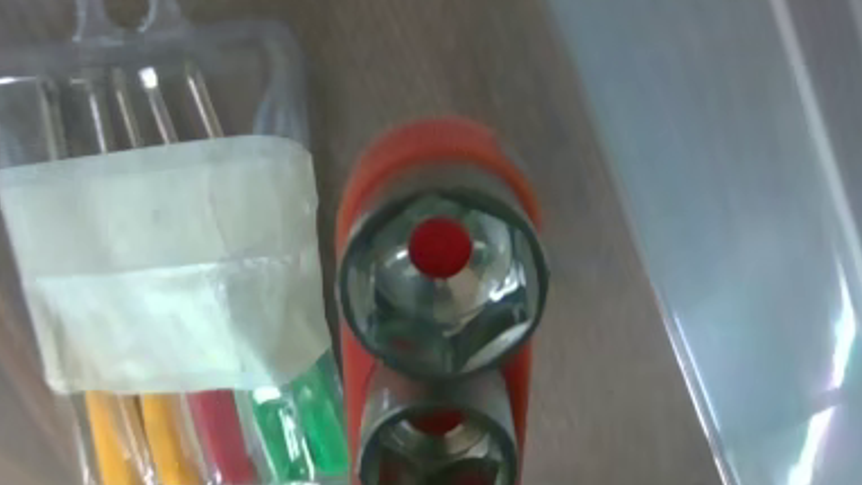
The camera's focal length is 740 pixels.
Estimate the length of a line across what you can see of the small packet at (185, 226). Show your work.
Real span: about 6.4 cm
Edge pixels: (13, 248), (315, 211)
Span in pixels = sqrt((315 - 13)^2 + (248 - 211)^2) = 304 px
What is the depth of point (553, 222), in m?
0.20
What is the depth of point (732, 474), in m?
0.22
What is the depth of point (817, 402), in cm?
21.8
